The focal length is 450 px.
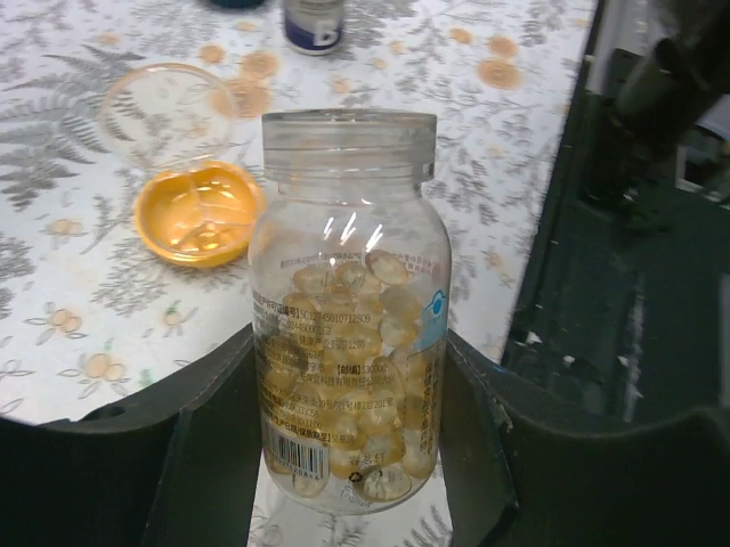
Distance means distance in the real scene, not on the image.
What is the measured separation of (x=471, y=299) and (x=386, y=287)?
7.58 inches

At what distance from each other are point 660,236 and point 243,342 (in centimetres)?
32.2

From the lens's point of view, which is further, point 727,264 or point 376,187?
point 727,264

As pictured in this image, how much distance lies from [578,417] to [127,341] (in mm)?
229

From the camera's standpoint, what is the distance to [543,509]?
0.062m

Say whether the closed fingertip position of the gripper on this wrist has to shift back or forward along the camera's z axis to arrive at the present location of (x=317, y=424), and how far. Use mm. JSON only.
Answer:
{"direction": "back", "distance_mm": 48}

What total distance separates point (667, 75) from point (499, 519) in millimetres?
353

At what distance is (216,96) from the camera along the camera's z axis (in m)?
0.331

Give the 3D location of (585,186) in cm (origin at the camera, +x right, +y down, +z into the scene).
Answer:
(17.2, -6.8, 33.3)

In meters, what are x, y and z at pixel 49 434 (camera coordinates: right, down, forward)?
(-0.029, 0.015, 0.042)

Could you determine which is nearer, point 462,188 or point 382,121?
point 382,121

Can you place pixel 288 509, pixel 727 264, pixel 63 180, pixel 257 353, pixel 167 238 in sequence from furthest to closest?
pixel 727 264 → pixel 63 180 → pixel 167 238 → pixel 288 509 → pixel 257 353

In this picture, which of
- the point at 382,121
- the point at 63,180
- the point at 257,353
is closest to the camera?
the point at 382,121

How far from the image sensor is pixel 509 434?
0.071 m

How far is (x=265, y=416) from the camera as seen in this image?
4.50 inches

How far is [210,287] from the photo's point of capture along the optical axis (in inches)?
10.13

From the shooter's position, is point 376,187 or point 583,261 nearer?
point 376,187

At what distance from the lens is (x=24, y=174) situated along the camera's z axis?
0.916ft

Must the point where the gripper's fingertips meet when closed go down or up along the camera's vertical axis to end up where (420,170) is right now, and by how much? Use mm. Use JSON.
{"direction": "up", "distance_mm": 40}

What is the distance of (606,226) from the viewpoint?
31.9cm

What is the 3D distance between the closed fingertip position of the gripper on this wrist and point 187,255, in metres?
0.138

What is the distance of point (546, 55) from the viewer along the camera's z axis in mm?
406

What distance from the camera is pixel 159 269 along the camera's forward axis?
259mm

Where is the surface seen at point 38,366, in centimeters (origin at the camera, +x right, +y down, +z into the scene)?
(-16.2, 4.5, 22.5)

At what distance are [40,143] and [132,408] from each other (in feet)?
0.972

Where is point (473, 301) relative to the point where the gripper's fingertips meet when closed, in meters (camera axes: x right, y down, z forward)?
(0.073, -0.003, 0.124)

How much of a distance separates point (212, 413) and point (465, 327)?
0.200 m
